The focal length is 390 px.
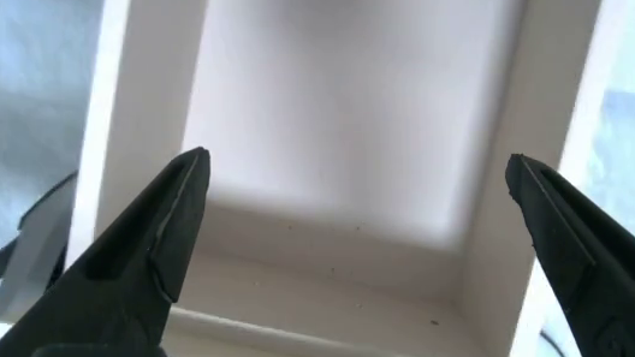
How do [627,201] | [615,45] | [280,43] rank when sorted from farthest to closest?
[627,201], [280,43], [615,45]

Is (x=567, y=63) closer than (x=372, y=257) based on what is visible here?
Yes

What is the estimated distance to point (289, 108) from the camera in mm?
417

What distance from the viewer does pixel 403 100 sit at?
1.315 feet

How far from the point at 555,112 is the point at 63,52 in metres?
0.860

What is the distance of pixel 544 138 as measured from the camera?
10.91 inches

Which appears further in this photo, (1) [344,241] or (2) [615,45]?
(1) [344,241]

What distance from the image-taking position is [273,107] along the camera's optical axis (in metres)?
0.418

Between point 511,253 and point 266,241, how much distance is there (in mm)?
242

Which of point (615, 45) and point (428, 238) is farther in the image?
point (428, 238)

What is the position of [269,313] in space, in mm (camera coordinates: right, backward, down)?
(-38, -318, 108)

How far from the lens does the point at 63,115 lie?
79.8 centimetres

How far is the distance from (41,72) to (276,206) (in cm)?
66.4

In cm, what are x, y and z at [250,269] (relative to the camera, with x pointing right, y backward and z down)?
(-6.8, -40.4, 9.3)

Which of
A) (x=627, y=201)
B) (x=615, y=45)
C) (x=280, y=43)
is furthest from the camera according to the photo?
(x=627, y=201)

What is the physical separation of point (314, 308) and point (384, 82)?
9.04 inches

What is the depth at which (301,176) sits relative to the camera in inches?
16.63

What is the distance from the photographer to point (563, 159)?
0.247 meters

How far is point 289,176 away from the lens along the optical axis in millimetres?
423

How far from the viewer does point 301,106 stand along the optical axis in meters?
0.416

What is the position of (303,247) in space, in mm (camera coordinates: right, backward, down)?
(-15, -426, 74)

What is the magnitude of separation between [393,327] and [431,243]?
4.51 inches

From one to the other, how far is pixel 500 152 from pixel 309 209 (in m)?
0.198
